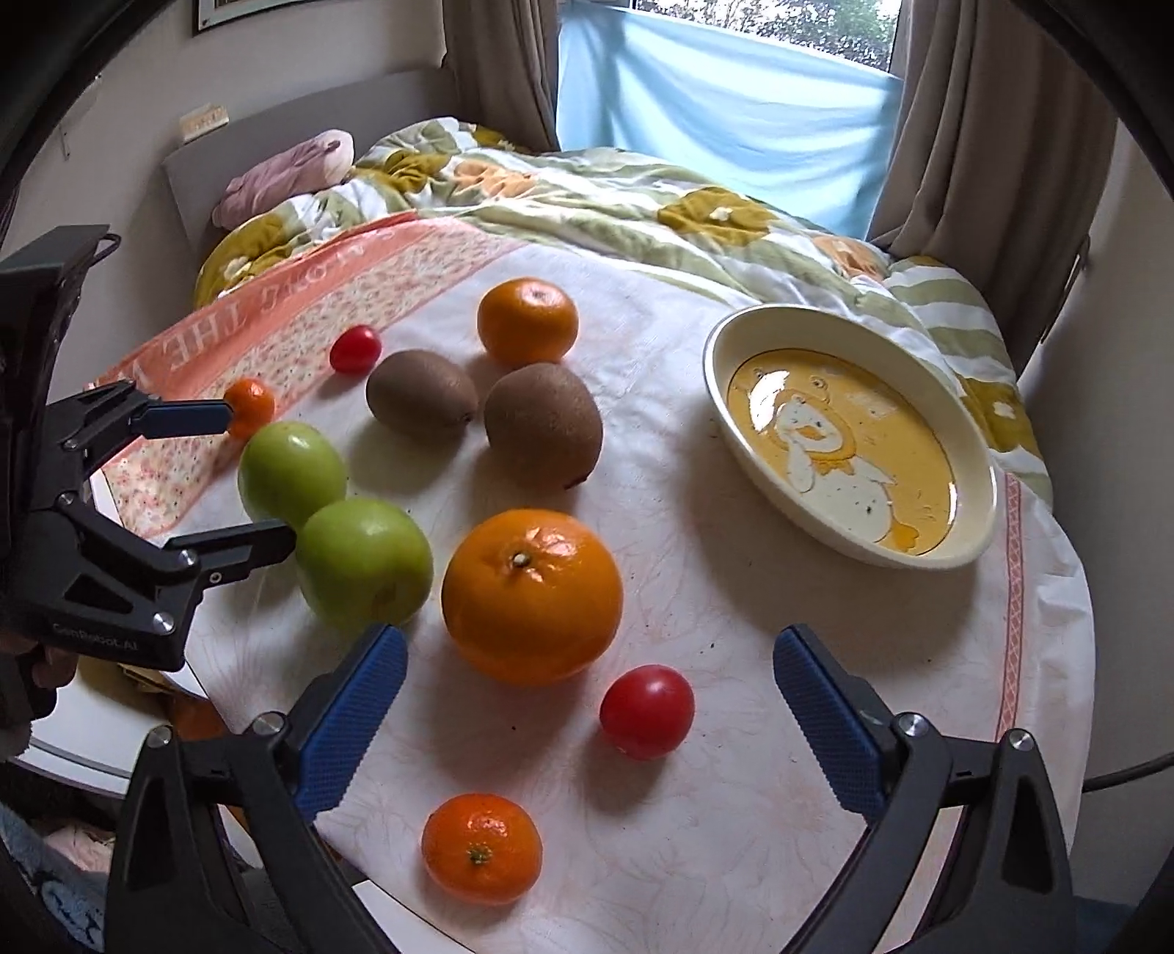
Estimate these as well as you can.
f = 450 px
Which of the two, the small red fruit at (356, 352) or the small orange fruit at (532, 591), is wider in reality?
The small orange fruit
For a robot that picked up the bowl at (760, 329), which way would it carry it to reach the small orange fruit at (532, 591), left or right in the frame?
Left
Toward the bowl at (760, 329): must the small red fruit at (356, 352) shift left or right in the frame?
Right
Which is it for the small red fruit at (356, 352) to reach the small orange fruit at (532, 591): farther from the camera, or closer to it?
Closer
Considering only the image's vertical axis, to reach the small orange fruit at (532, 591), which way does the bowl at (760, 329) need to move?
Down
Is the bowl at (760, 329) closer to the camera or farther from it than the small orange fruit at (532, 591)?
Farther
